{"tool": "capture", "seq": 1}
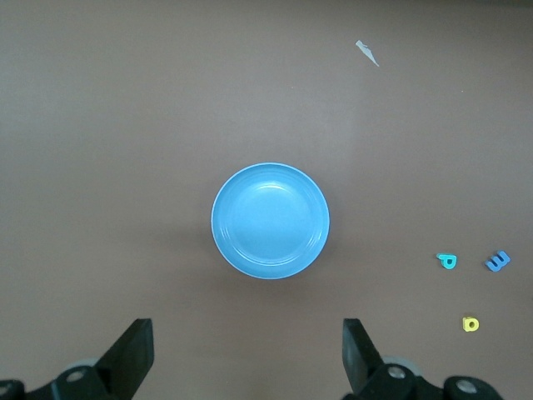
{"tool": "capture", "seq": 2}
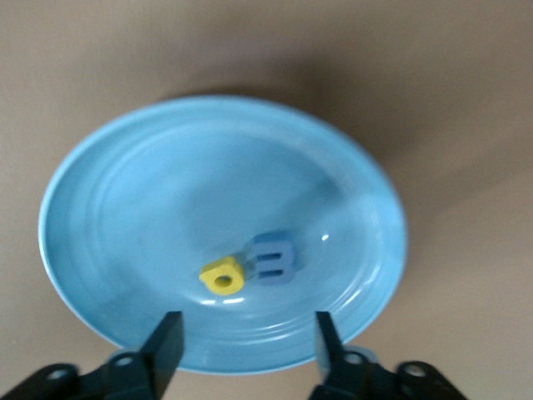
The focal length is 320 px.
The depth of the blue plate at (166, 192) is 176 mm.
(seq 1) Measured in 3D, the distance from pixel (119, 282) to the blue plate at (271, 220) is 297 mm.
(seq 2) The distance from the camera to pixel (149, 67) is 146 mm.
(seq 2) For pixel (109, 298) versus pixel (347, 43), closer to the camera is pixel (347, 43).
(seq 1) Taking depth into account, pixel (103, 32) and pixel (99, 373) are 588 mm apart.
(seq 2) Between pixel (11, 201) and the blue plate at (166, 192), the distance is 90 mm.
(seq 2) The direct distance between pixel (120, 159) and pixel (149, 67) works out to 47 mm.
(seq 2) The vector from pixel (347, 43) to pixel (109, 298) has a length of 197 mm.
